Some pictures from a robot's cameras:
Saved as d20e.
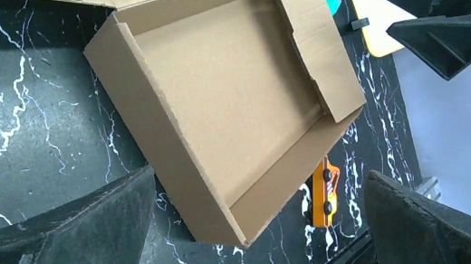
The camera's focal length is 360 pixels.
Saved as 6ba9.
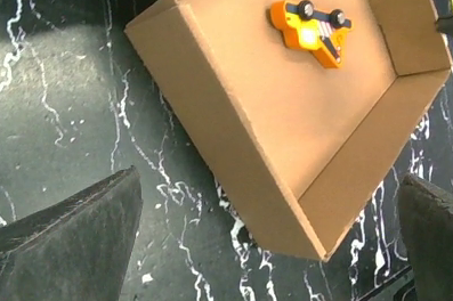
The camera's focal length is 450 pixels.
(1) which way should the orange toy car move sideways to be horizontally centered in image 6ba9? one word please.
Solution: left
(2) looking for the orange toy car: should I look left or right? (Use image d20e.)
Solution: right
